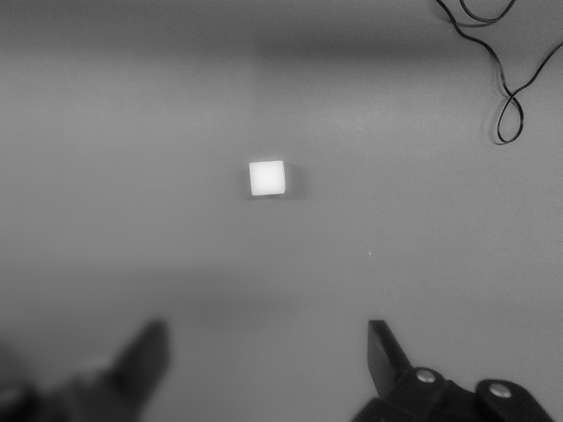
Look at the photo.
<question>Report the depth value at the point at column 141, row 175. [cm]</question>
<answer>roughly 57.0 cm</answer>
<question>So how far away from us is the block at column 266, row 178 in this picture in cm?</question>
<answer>roughly 51.7 cm</answer>
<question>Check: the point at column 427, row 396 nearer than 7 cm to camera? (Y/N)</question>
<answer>N</answer>
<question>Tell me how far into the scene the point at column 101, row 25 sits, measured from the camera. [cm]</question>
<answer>roughly 54.1 cm</answer>
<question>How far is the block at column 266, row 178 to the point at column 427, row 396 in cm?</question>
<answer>roughly 43.9 cm</answer>
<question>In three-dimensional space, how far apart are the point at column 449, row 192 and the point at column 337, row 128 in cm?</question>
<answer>roughly 21.2 cm</answer>
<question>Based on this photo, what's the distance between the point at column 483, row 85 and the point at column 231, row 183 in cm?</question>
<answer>roughly 43.0 cm</answer>
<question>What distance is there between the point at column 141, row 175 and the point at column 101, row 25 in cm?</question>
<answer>roughly 24.6 cm</answer>
